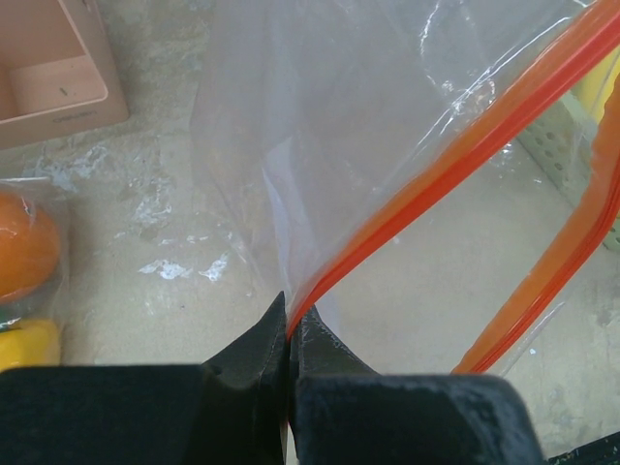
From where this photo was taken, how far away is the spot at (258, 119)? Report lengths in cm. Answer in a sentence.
The z-distance from the camera to the spot at (258, 119) is 32.8 cm.
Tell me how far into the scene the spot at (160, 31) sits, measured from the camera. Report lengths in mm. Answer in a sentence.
From the lens, the spot at (160, 31) is about 318 mm away.
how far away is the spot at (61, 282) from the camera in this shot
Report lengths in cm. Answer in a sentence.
The spot at (61, 282) has a depth from the camera of 26.7 cm.
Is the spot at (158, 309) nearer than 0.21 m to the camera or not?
no
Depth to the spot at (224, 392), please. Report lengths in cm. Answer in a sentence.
The z-distance from the camera to the spot at (224, 392) is 4.1 cm.
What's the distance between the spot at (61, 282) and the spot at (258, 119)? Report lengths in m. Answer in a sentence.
The real-world distance between the spot at (61, 282) and the spot at (258, 119) is approximately 0.198 m.
